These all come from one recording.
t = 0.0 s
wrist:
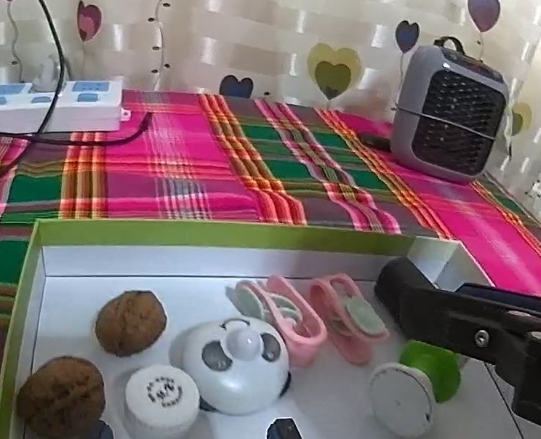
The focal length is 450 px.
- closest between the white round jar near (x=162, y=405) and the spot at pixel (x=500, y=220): The white round jar near (x=162, y=405).
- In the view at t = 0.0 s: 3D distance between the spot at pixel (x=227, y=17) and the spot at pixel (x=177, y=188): 284 mm.
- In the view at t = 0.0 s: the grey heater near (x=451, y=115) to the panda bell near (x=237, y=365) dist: 356 mm.
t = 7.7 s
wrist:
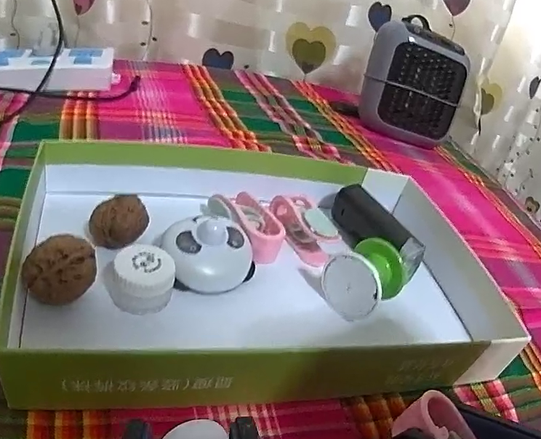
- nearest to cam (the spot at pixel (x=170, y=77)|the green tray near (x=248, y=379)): The green tray near (x=248, y=379).
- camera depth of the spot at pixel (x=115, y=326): 174 mm.
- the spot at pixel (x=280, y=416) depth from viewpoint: 162 mm.
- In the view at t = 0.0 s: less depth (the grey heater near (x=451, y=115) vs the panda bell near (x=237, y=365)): The panda bell.
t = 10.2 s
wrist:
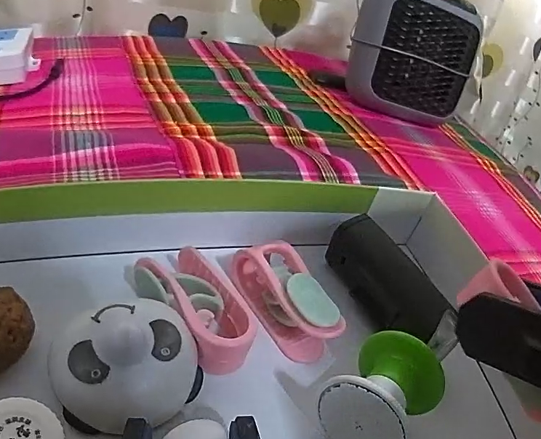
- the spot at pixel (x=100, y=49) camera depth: 365 mm.
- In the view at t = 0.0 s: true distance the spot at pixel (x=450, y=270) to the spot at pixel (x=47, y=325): 231 mm.
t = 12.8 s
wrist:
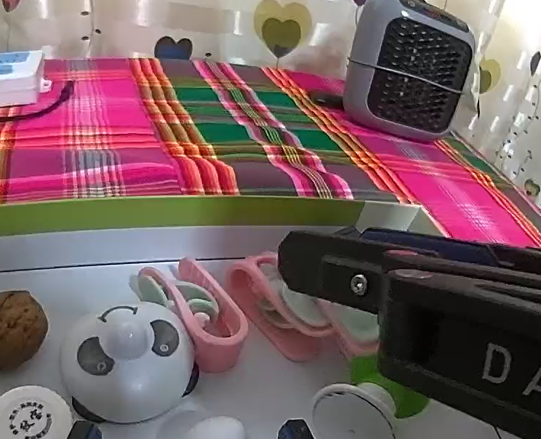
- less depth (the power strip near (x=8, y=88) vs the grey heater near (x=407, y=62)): The power strip.
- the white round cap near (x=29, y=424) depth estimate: 100 mm.
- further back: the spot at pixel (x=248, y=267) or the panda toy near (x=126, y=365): The spot at pixel (x=248, y=267).
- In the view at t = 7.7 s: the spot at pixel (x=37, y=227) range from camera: 207 mm.
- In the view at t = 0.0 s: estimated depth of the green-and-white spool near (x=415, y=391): 163 mm.
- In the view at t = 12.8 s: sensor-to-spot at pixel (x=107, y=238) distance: 174 mm.
